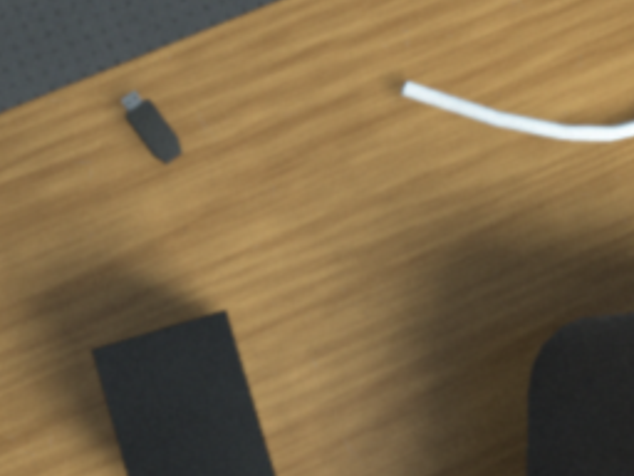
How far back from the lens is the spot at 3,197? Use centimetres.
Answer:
22.8 centimeters.
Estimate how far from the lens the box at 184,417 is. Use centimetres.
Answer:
18.6 centimeters.
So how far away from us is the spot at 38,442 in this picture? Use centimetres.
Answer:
20.9 centimeters.
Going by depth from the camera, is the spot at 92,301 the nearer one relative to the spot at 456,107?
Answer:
Yes.
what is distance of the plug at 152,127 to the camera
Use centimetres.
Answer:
24.3 centimeters.
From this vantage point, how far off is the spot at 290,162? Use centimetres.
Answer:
25.8 centimeters.
